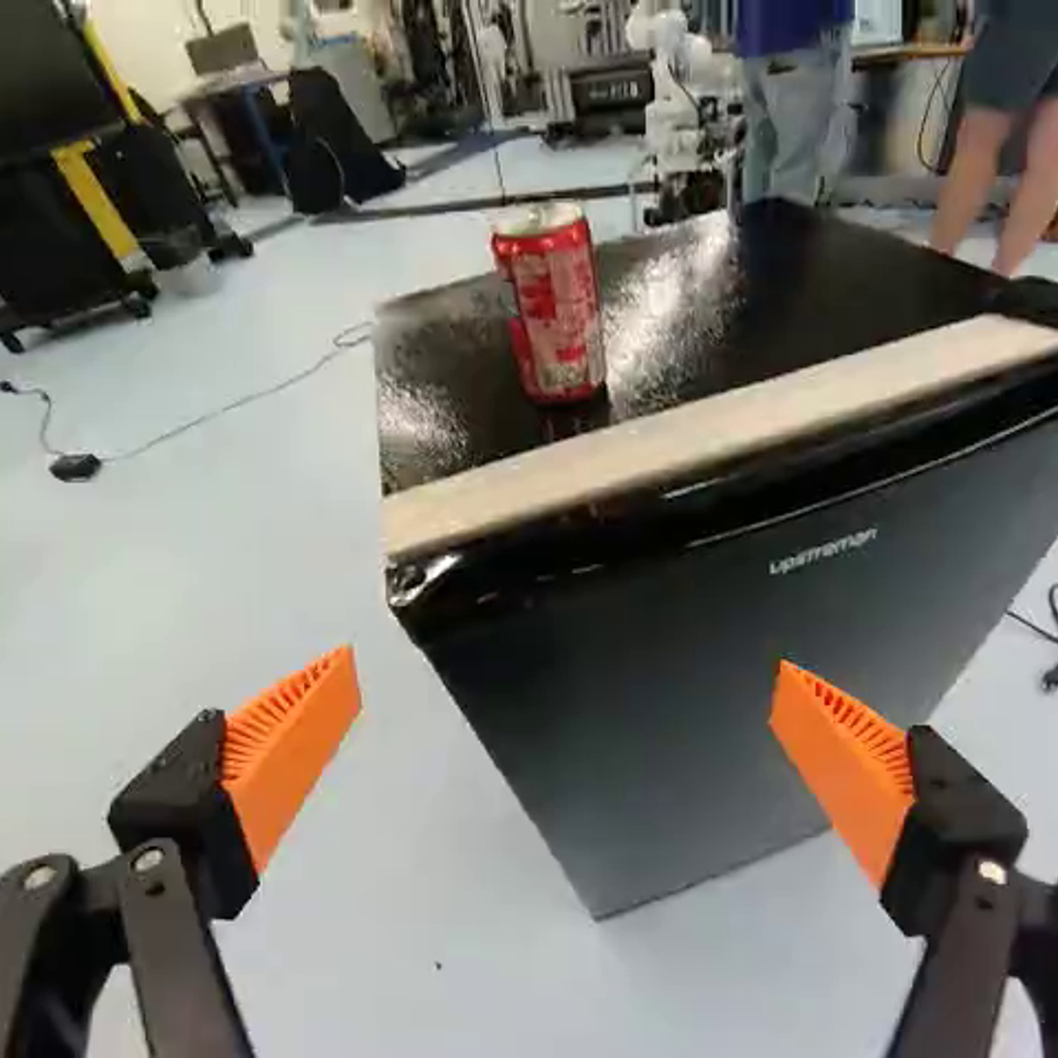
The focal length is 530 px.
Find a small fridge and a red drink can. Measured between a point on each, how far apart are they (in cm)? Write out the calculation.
Small fridge: at (704, 684), depth ≈ 37.9 cm
Red drink can: at (552, 307), depth ≈ 31.1 cm
Gap in the image plane ≈ 26.2 cm
Depth gap = 37.9 − 31.1 = 6.8 cm
Straight-line distance = √(gap in the image plane² + depth gap²) = √(26.2² + 6.8²) = 27.1 cm
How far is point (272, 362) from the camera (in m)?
2.525
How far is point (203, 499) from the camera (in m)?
1.795
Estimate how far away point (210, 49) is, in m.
4.960
